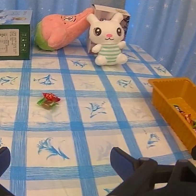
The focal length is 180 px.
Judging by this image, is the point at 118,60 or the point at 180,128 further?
the point at 118,60

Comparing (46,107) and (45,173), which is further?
(46,107)

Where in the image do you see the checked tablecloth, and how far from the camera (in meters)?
[8,127], 0.334 meters

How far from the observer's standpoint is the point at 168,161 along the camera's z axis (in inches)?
14.38

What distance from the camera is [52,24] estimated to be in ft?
1.941

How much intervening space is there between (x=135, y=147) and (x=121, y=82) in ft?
0.794

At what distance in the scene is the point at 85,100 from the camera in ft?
1.514

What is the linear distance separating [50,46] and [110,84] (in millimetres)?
238

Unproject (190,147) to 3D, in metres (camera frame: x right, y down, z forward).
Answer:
(0.236, 0.116, 0.390)

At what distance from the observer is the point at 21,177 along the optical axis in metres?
0.260

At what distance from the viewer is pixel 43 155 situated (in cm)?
30.9

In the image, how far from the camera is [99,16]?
0.604 metres

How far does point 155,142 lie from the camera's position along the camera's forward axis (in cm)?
40.4

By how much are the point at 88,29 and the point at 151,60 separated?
1.073ft

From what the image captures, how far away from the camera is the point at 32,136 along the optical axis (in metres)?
0.334

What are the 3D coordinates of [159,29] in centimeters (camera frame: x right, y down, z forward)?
(34.0, -35.9, 86.0)

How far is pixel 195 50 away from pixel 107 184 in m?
0.988

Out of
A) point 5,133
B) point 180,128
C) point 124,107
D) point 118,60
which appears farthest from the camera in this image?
point 118,60

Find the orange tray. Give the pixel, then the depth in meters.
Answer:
[175, 88], 0.561 meters
